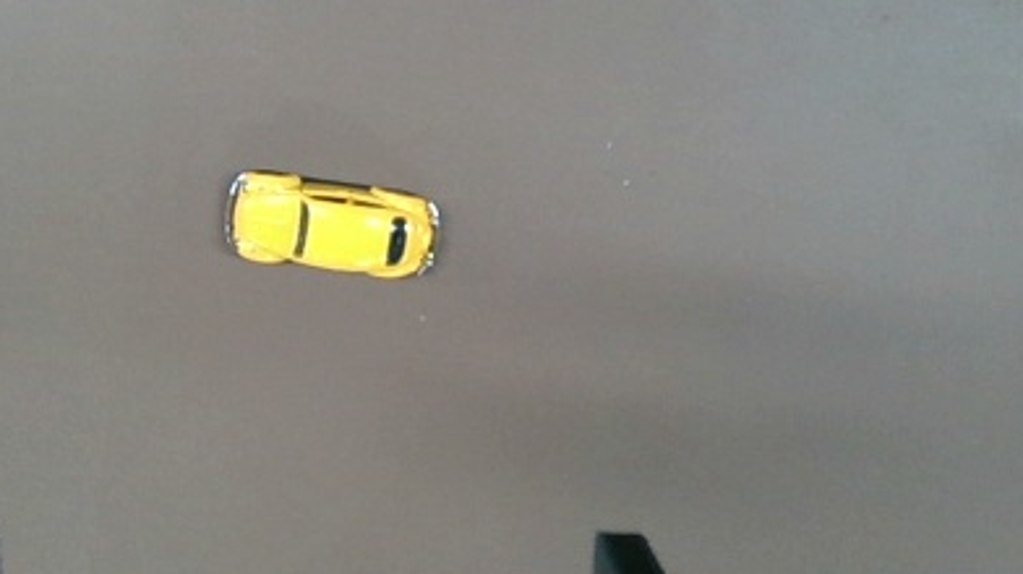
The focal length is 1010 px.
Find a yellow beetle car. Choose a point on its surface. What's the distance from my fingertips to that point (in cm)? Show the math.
Where the fingertips would meet: at (305, 554), depth ~ 16.4 cm
Yellow beetle car: at (322, 223), depth ~ 51.6 cm
Forward = object depth - fingertip depth = 51.6 - 16.4 = 35.2 cm
Right of the fingertips ~ -1.4 cm
Down from the fingertips ~ -4.1 cm
Total distance = sqrt(forward**2 + right**2 + down**2) = sqrt(35.2**2 + (-1.4)**2 + (-4.1)**2) = 35.5 cm
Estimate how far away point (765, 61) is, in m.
0.54
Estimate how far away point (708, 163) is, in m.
0.55
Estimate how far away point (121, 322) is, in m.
0.55
